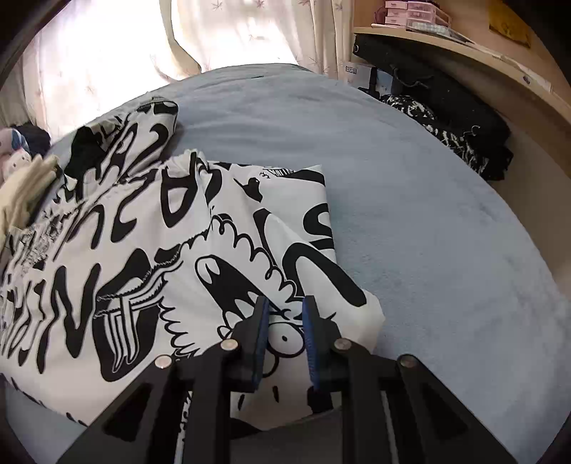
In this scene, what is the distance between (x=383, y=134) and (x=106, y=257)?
0.400 m

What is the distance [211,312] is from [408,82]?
0.901m

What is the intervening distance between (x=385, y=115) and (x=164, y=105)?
0.411 meters

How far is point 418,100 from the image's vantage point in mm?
564

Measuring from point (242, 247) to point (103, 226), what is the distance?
0.505 ft

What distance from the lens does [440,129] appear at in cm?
48.3

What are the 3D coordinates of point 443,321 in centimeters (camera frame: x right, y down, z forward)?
(11.7, 5.6, 12.5)

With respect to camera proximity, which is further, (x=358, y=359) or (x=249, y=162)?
(x=249, y=162)

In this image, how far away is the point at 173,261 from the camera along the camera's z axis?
0.462 feet

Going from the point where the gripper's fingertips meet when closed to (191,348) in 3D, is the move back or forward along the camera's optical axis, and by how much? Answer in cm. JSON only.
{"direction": "back", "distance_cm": 2.5}

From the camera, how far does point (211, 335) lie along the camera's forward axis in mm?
110

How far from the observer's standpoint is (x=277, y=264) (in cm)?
12.8

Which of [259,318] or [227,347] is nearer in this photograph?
[227,347]

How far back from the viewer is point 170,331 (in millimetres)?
110

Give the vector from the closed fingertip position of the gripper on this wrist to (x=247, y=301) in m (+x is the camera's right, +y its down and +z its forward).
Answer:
(-0.023, -0.006, -0.010)

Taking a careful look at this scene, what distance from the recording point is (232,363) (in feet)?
0.227

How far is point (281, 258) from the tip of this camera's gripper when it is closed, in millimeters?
29

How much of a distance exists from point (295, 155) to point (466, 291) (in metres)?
0.241

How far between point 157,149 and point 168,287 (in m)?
0.224

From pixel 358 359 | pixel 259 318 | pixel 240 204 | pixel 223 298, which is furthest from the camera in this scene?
pixel 240 204

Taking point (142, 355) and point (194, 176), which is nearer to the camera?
point (142, 355)

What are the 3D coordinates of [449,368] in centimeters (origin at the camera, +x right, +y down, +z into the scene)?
(11.3, 8.5, 10.3)

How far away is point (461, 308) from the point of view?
129mm

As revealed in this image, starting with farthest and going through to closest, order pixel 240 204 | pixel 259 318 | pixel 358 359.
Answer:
1. pixel 240 204
2. pixel 259 318
3. pixel 358 359

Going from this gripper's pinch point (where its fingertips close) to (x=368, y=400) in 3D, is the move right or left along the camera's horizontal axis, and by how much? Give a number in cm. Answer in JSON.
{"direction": "right", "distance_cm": 2.3}

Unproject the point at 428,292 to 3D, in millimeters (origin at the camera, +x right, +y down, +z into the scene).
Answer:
(111, 36, 142)

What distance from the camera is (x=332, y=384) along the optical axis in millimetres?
63
